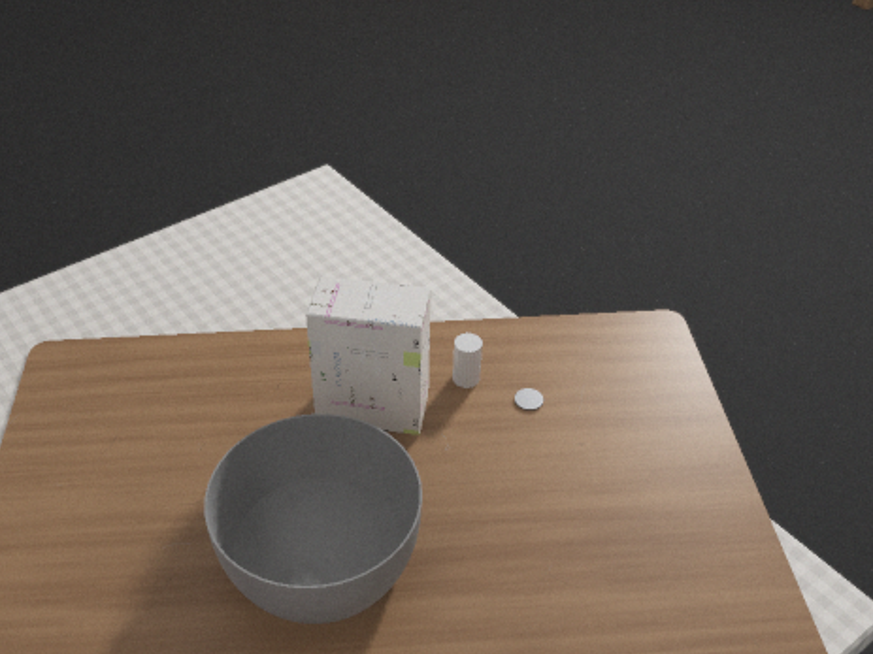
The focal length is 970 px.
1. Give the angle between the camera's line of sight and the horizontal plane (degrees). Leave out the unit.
42
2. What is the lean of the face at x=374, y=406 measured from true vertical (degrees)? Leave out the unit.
0
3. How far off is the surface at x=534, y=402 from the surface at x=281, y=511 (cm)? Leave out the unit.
17.3
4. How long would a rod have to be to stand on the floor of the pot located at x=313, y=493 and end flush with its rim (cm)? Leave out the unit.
4.4
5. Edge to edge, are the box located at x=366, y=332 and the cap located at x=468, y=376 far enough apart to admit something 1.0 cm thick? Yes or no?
yes
